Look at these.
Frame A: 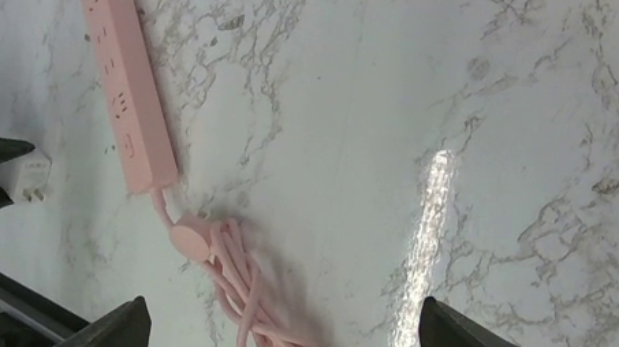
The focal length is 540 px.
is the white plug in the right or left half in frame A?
left
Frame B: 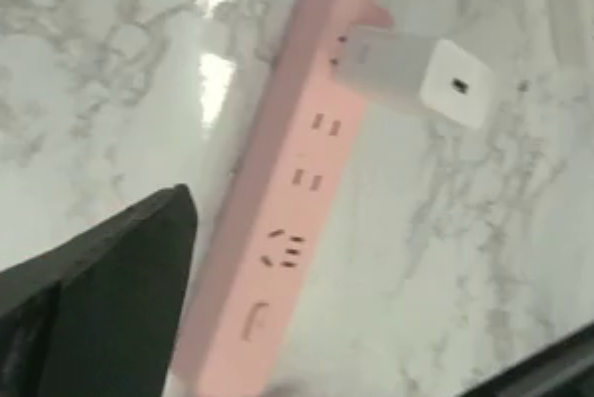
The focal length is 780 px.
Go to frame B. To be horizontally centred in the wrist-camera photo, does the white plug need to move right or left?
left
